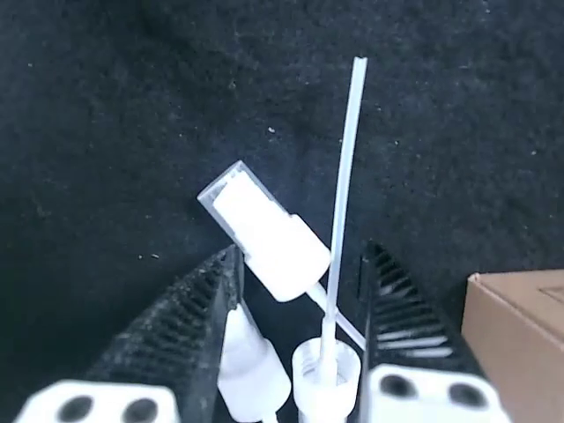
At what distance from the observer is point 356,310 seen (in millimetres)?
146

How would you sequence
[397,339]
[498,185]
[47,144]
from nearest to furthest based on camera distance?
[397,339] < [47,144] < [498,185]

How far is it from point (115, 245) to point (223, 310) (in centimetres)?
4.4

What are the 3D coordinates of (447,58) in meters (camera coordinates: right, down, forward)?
(0.054, -0.047, 0.128)

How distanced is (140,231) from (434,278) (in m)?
0.10

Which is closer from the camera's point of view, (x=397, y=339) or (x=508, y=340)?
(x=397, y=339)

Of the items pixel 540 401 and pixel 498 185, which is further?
pixel 498 185

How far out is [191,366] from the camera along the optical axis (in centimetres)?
8.4

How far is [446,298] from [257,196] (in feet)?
0.27

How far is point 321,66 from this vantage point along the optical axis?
4.87 inches

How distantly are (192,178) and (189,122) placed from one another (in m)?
0.02

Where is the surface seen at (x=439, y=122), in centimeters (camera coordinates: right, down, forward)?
(5.4, -2.8, 13.3)

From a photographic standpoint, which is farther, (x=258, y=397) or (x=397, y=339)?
(x=258, y=397)

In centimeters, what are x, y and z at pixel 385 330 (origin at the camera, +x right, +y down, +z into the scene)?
(2.5, 2.8, 9.1)

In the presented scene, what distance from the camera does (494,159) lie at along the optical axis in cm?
13.8

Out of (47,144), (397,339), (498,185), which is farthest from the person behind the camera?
(498,185)

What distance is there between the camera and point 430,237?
5.61 inches

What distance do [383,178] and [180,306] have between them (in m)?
0.08

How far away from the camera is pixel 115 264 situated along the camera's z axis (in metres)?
0.13

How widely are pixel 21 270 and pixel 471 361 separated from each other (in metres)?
0.13

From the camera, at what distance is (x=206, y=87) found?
0.12 meters

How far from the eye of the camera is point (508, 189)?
0.465ft

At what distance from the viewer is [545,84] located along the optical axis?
5.27 inches
